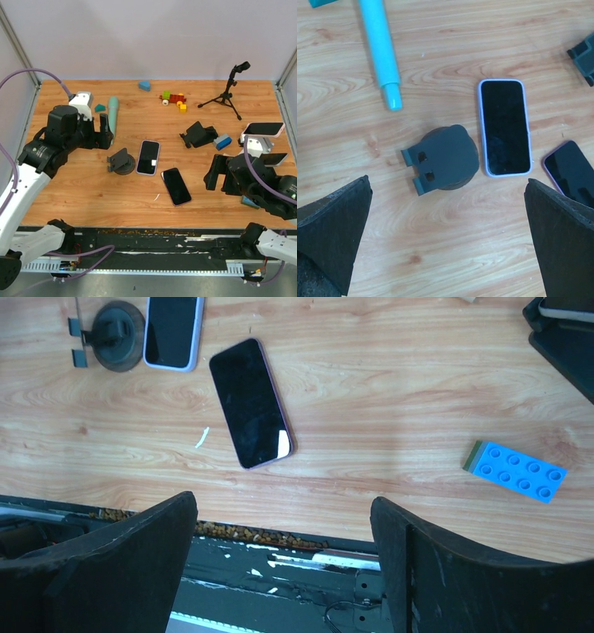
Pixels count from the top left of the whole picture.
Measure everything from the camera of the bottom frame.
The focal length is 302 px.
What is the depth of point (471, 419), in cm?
29.8
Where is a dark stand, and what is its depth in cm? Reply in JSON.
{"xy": [561, 339], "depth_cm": 26.1}
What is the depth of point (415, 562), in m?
0.09
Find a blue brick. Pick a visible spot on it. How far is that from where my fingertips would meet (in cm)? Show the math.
Where the fingertips would meet: at (281, 499), depth ≈ 14.9 cm
Blue brick: at (515, 470), depth ≈ 25.7 cm
Ahead = object depth − fingertip depth = 25.7 − 14.9 = 10.8 cm
Right of the fingertips ≈ 19.7 cm
Down from the fingertips ≈ -1.1 cm
Total distance = √(ahead² + right² + down²) = √(10.8² + 19.7² + (-1.1)²) = 22.5 cm
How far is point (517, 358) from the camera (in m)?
0.28
